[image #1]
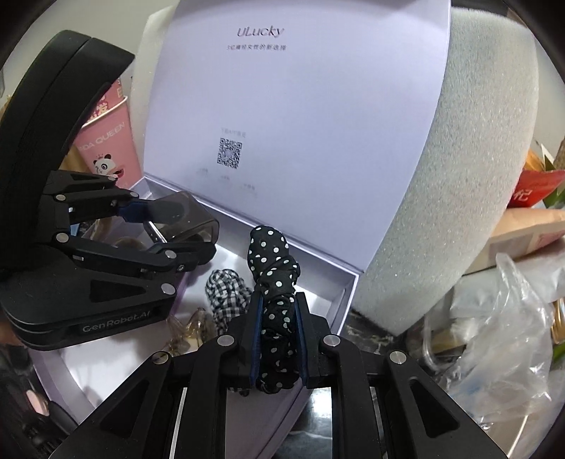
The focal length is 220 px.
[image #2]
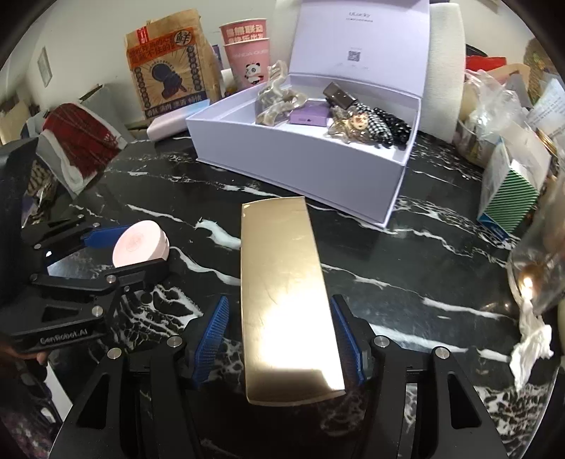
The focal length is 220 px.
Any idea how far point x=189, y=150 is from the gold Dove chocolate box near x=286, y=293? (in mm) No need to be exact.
262 mm
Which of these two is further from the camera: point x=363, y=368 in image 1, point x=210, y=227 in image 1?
point x=210, y=227 in image 1
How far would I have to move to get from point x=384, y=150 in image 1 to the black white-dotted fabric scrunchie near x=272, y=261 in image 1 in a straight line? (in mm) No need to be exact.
90 mm
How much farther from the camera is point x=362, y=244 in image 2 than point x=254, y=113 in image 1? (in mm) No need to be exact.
34 mm
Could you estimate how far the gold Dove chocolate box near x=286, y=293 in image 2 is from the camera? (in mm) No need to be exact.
102 mm
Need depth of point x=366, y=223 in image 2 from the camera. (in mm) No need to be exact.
164 mm
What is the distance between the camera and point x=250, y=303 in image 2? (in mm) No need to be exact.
101 mm
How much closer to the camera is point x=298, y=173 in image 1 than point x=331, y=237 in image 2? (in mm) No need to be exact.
34 mm
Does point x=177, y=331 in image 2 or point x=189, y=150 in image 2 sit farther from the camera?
point x=189, y=150 in image 2
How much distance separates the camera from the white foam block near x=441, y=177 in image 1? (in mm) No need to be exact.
89 mm
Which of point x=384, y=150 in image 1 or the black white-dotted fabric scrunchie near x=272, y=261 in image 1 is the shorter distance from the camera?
point x=384, y=150 in image 1
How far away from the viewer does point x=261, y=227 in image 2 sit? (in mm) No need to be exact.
121 mm
